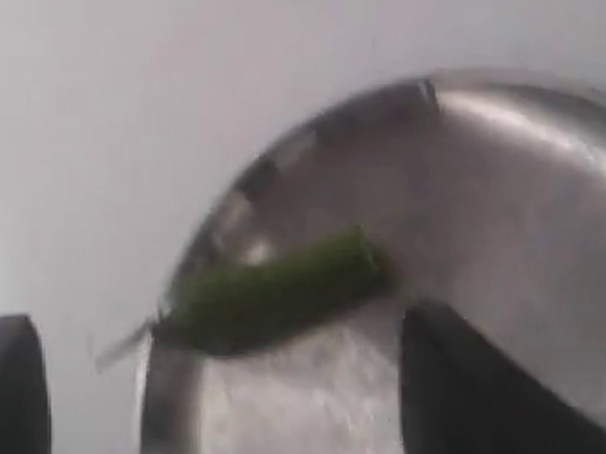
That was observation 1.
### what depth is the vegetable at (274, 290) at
About 38.6 centimeters.

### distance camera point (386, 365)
About 36.8 centimeters.

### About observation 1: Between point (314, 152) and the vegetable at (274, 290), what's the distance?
About 6.7 centimeters.

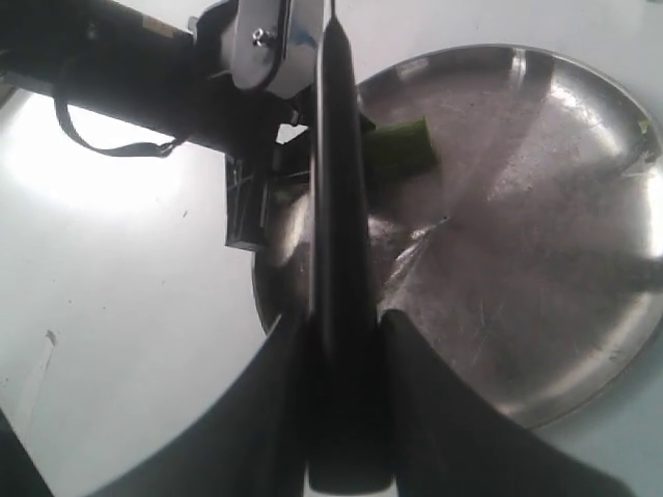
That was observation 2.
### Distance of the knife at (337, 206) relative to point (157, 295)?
About 31.5 centimeters.

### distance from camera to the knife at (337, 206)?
About 12.6 centimeters.

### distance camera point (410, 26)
About 41.5 centimeters.

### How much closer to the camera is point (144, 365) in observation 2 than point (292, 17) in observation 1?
8.7 centimeters.

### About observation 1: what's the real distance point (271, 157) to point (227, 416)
About 11.6 centimeters.

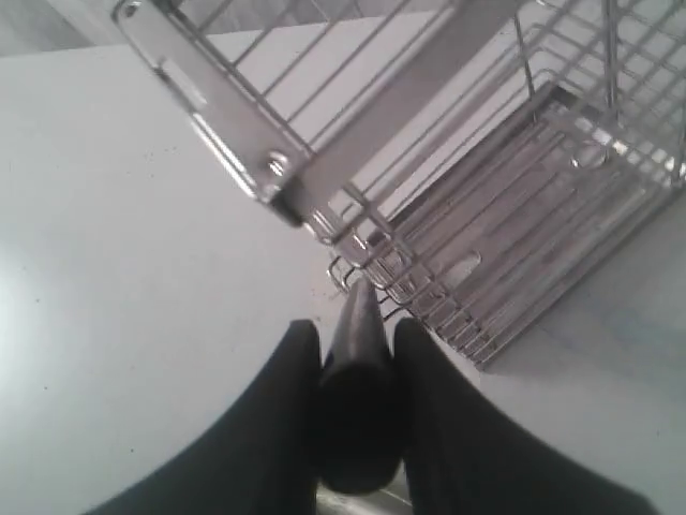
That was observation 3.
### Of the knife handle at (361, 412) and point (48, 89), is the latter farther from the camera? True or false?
True.

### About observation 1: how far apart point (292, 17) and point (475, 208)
About 15.6 centimeters.

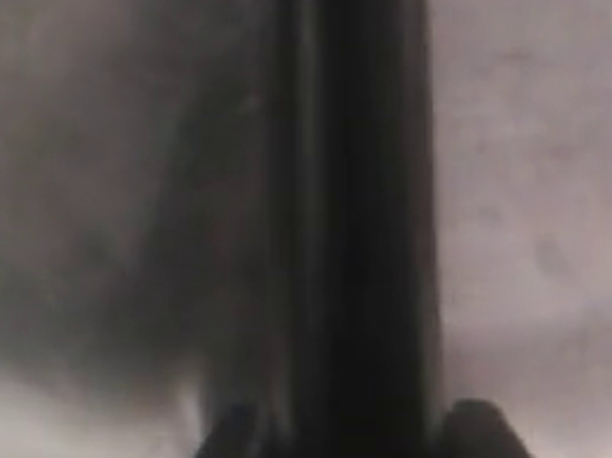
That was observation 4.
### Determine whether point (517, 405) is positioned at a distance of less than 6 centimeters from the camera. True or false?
False.

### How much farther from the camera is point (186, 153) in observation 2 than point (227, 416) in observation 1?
7.5 centimeters.

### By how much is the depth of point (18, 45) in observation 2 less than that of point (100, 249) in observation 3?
19.9 centimeters.

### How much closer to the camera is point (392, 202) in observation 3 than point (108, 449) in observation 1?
9.0 centimeters.

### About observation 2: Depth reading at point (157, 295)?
About 40.6 centimeters.

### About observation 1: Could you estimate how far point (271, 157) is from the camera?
About 41.3 centimeters.

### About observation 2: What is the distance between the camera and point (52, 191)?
About 52.4 centimeters.

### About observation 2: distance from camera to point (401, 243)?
About 33.0 centimeters.

